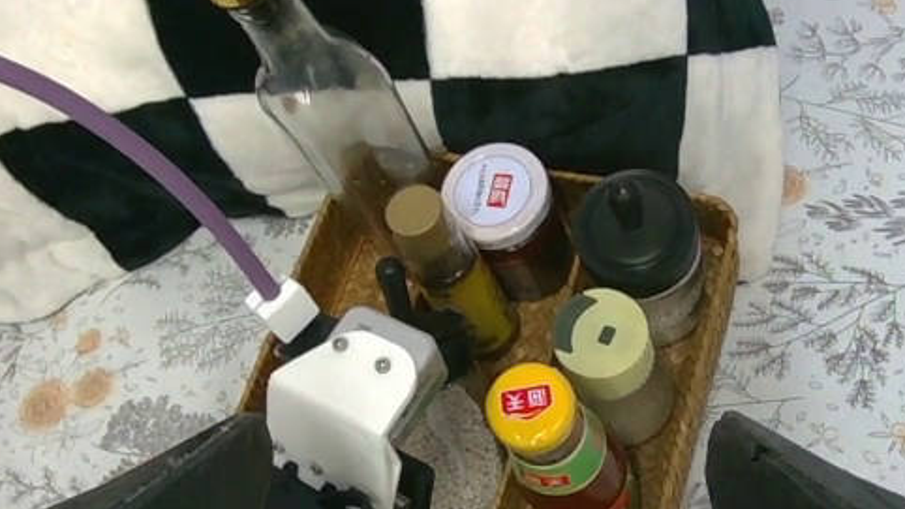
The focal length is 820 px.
Project the fingertip-to-white-capped jar near x=494, y=185 vector onto the approach axis: how long is it? Spell it out.
Answer:
Ten inches.
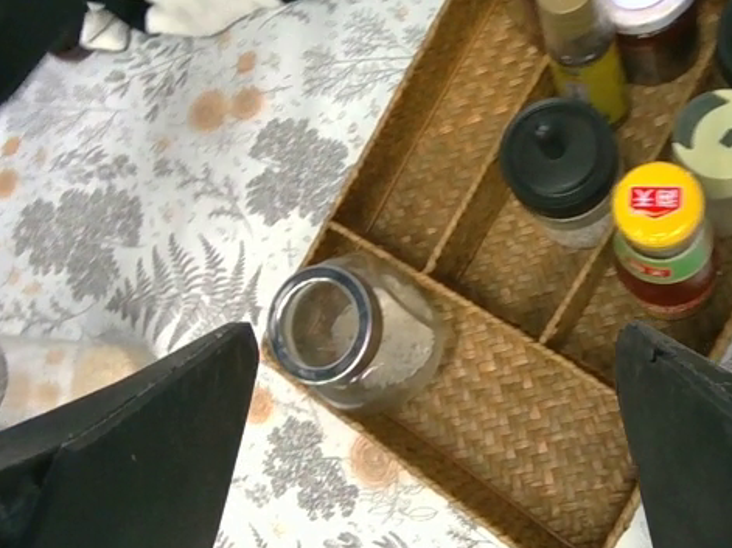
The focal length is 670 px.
Project the fingertip-to-tray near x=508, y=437 vector onto the approach axis: how long is it? Spell it out.
Answer:
Four inches.
